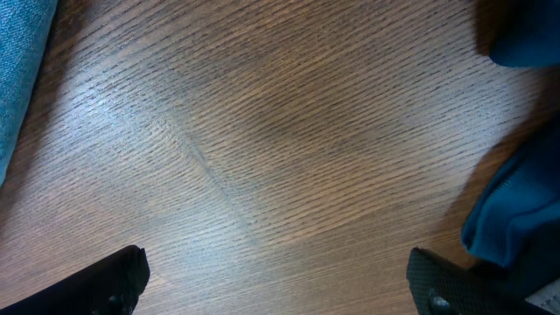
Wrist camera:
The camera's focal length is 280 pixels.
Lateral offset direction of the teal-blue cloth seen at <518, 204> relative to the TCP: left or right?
right
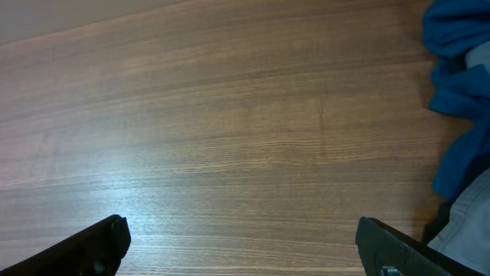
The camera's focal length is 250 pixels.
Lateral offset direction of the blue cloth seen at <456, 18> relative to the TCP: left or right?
right
